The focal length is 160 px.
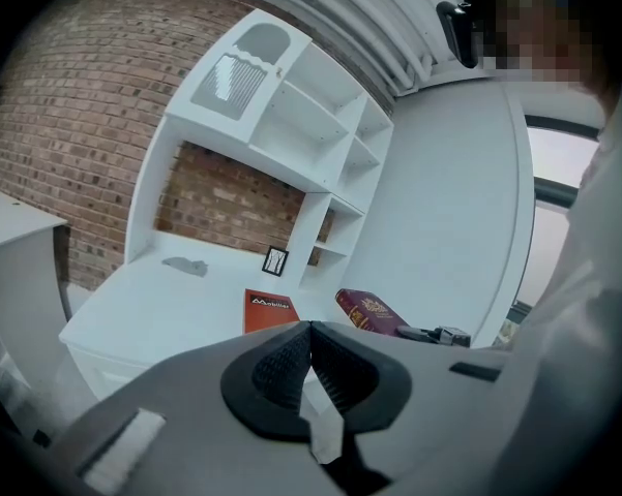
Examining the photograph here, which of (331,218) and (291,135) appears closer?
(291,135)

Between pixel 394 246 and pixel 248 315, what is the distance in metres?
0.949

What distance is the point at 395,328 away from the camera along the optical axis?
14.13 inches

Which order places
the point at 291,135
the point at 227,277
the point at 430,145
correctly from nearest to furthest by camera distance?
the point at 227,277 < the point at 291,135 < the point at 430,145

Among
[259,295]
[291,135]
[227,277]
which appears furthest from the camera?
[291,135]

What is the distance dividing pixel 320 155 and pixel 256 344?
92.6cm

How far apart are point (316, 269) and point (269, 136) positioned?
0.843m

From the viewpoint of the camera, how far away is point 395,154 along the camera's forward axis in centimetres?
107.7

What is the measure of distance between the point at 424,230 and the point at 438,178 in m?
0.362

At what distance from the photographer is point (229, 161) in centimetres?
67.2

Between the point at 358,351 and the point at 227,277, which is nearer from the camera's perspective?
the point at 358,351

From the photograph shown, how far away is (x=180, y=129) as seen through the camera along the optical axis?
1.243 feet

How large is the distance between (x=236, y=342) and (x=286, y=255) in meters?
0.776

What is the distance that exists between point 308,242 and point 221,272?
41.7 cm

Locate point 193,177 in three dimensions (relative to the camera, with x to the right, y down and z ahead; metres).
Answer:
(-0.566, -0.342, 0.603)

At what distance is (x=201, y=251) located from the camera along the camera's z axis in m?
0.654

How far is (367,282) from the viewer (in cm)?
108.2

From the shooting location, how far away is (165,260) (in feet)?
1.526

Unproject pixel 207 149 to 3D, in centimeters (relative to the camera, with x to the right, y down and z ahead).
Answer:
(-50.2, -48.3, 59.9)

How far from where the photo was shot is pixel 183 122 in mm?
330

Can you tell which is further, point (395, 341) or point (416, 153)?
point (416, 153)

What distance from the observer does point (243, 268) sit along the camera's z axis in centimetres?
75.9

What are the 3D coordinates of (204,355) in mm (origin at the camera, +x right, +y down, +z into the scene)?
(-48, 50, 54)
